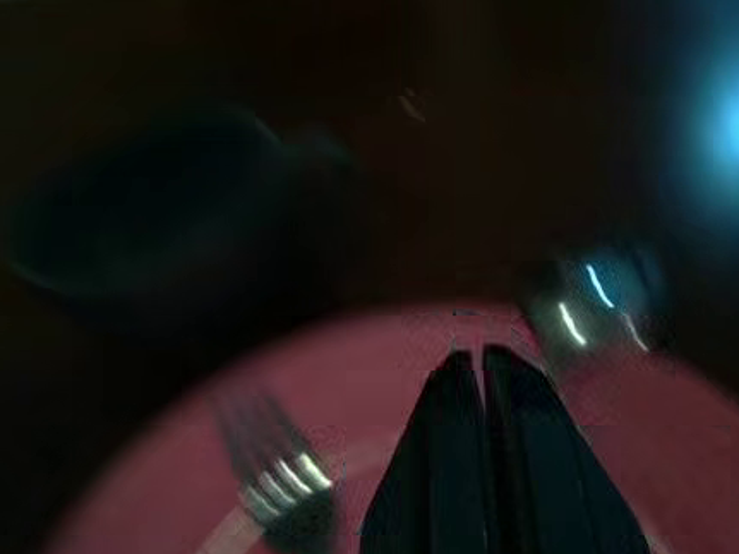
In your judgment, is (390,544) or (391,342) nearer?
(390,544)

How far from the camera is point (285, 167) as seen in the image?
245 millimetres

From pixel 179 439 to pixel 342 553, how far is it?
0.055m

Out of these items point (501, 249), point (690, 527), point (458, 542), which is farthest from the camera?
point (501, 249)

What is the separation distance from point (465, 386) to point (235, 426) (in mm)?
122

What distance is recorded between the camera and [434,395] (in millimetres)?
94

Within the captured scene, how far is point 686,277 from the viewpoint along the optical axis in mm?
246

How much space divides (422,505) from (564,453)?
18 millimetres

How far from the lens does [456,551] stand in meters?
0.070

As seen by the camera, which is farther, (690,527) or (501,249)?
(501,249)

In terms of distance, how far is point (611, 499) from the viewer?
0.076 m

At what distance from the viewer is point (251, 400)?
20.2 centimetres

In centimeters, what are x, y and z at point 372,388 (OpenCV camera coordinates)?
(0.1, 3.2, 20.4)

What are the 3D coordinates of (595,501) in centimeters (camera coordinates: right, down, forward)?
(2.5, 2.4, 7.5)

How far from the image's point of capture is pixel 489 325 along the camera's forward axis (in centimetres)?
20.2

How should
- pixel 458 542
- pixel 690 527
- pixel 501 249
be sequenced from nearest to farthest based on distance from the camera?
pixel 458 542 → pixel 690 527 → pixel 501 249

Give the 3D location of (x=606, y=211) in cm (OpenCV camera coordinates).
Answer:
(9.6, -2.7, 28.0)

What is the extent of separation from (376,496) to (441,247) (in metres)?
0.205

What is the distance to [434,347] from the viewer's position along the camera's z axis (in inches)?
8.01

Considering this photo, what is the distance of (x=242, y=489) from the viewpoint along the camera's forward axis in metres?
0.195
